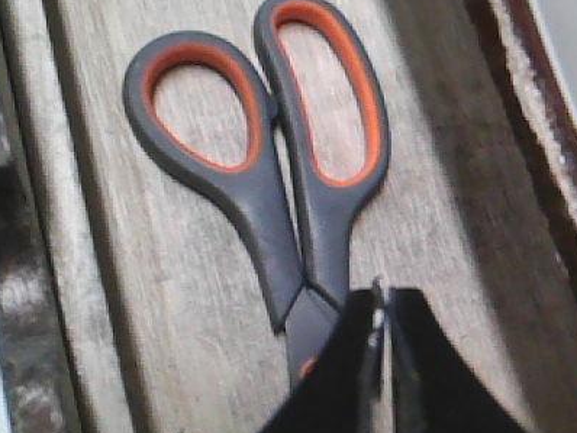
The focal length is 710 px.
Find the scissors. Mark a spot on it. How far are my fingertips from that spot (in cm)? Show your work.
Where the fingertips would meet: at (398, 339), depth ≈ 11.7 cm
Scissors: at (303, 274), depth ≈ 20.5 cm
Ahead = object depth - fingertip depth = 20.5 - 11.7 = 8.8 cm
Right of the fingertips ≈ -2.7 cm
Down from the fingertips ≈ 0.5 cm
Straight-line distance = √(ahead² + right² + down²) = √(8.8² + (-2.7)² + 0.5²) = 9.2 cm
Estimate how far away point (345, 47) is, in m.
0.233
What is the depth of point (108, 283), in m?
0.193
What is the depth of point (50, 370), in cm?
13.0
